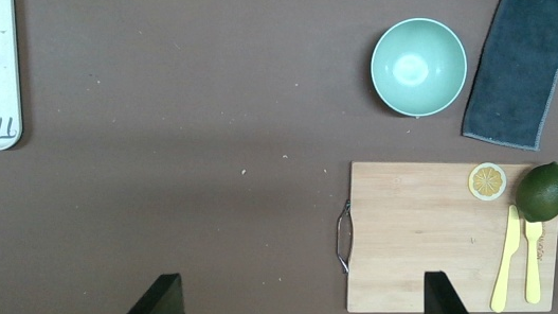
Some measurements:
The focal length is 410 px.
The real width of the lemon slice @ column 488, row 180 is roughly 6 cm.
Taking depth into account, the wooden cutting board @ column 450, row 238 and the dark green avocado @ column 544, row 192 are 15 cm apart.
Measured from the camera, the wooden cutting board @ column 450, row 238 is 63 cm away.
